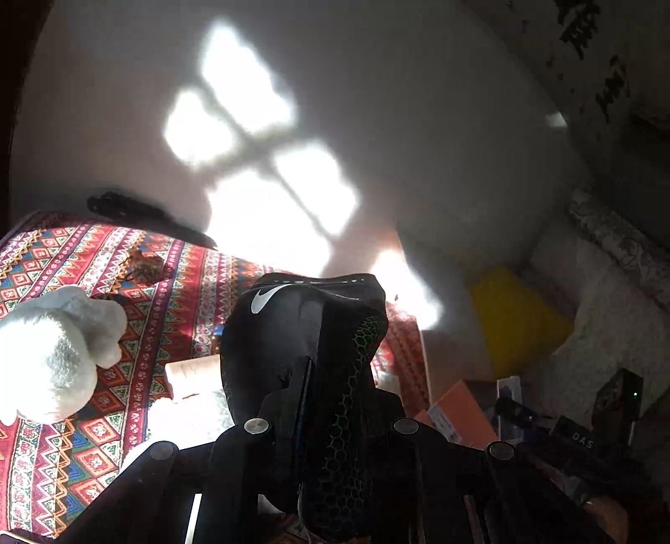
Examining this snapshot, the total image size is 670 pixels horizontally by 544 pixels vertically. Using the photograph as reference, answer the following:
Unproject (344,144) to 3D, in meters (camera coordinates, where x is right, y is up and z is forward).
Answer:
(0.021, 0.307, 0.653)

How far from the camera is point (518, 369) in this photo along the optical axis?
0.777 meters

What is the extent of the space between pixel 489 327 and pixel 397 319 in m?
0.296

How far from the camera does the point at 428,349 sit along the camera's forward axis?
2.105ft

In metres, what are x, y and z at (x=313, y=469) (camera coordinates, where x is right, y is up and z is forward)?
(-0.006, -0.050, 0.073)

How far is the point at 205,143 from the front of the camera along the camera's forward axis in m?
0.570

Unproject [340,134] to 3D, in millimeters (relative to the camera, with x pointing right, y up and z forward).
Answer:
(12, 324, 637)

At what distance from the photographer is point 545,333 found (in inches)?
30.53

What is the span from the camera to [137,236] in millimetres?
524

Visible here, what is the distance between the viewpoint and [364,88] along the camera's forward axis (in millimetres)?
581

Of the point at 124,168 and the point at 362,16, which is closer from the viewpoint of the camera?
the point at 362,16

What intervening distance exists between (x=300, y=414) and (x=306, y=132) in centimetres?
64.7

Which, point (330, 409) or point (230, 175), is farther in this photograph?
point (230, 175)

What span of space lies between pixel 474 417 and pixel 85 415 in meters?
0.526

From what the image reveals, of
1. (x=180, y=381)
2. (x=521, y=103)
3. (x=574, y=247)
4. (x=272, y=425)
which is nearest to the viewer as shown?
(x=272, y=425)

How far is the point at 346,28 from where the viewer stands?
1.601 feet

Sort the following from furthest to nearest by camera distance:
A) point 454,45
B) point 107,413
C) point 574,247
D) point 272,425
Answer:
point 574,247, point 454,45, point 107,413, point 272,425

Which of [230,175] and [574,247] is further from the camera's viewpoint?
[574,247]

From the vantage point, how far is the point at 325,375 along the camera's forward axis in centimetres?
9.3

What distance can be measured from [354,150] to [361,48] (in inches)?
9.42

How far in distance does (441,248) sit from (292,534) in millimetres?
841

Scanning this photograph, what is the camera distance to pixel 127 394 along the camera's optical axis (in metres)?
0.289

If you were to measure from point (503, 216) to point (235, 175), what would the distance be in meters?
0.798
